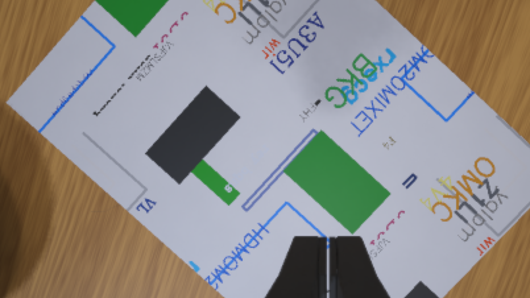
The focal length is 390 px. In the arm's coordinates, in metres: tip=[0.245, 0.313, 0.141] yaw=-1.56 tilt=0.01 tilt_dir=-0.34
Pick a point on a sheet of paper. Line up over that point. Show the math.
Sheet of paper: pixel (277, 116)
Spot straight below the gripper: (327, 172)
Offset right in the image: about -0.032 m
Offset up in the image: about 0.036 m
Image right, in the arm's axes = (cos(yaw), sin(yaw)) = (cos(-1.56), sin(-1.56)) = (0.011, -1.000)
Image up, in the arm's axes = (-sin(yaw), cos(yaw)) = (1.000, 0.011)
Move = offset right * image right + offset up * image up = -0.032 * (0.011, -1.000) + 0.036 * (1.000, 0.011) = (0.036, 0.032) m
Target = tip + move = (0.245, 0.313) + (0.036, 0.032) = (0.281, 0.345) m
Distance to move = sqrt(0.036^2 + 0.032^2) = 0.048 m
Lined up before the move (within 0.02 m)? 0.048 >= 0.02, so no
